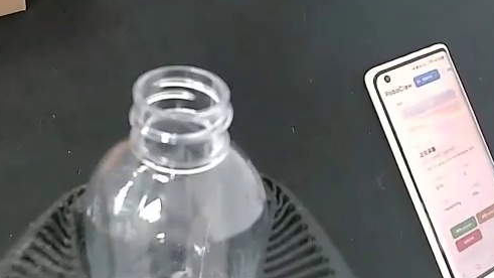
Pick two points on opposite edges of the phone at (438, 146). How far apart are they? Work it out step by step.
Actual size ≈ 15.5 cm
Edges: (402, 57), (490, 272)
Size in the image = sqrt((490 - 402)^2 + (272 - 57)^2) = 232 px
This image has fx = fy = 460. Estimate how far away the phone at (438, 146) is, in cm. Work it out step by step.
Distance = focal length * actual size / size in the image = 460 * 15.5 / 232 = 30.7 cm
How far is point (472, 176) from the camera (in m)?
0.312
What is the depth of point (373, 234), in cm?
28.6
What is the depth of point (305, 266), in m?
0.094
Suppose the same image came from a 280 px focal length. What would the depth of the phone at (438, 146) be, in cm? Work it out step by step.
Distance = focal length * actual size / size in the image = 280 * 15.5 / 232 = 18.7 cm
